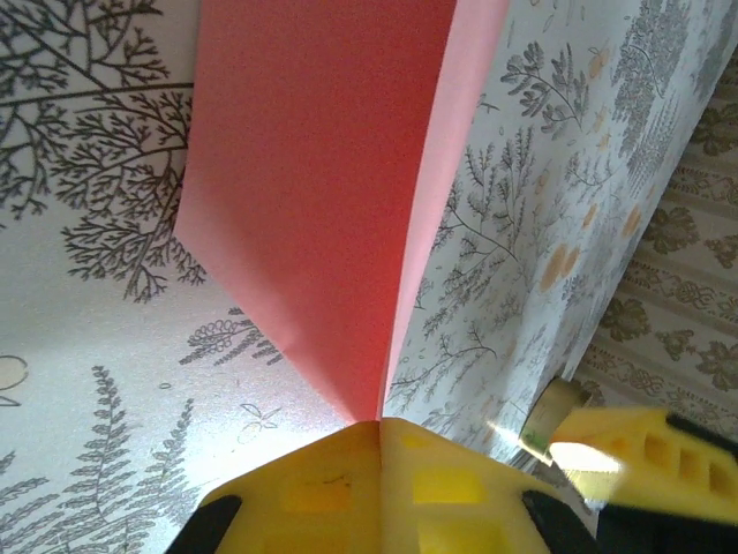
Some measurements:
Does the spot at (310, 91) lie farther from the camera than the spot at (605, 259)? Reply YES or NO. NO
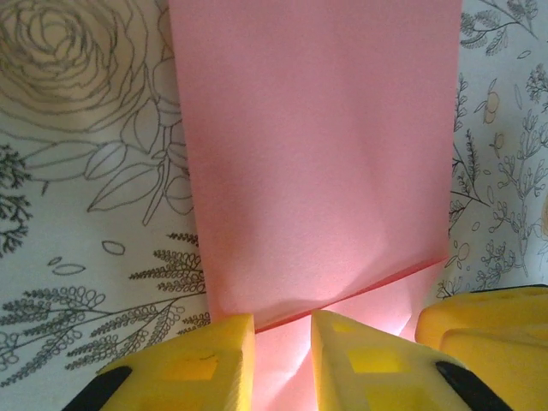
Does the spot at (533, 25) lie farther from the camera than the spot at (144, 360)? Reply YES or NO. YES
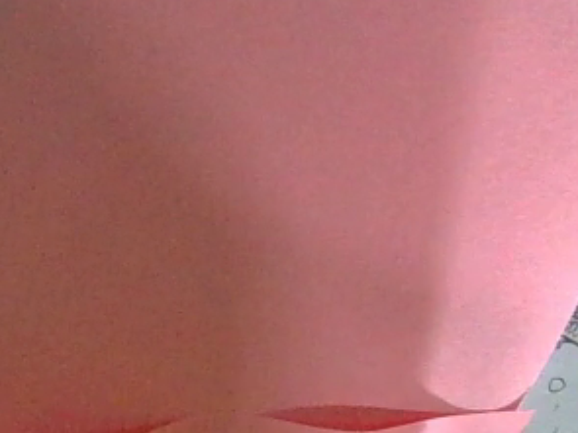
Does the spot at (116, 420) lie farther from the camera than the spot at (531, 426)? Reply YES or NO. NO
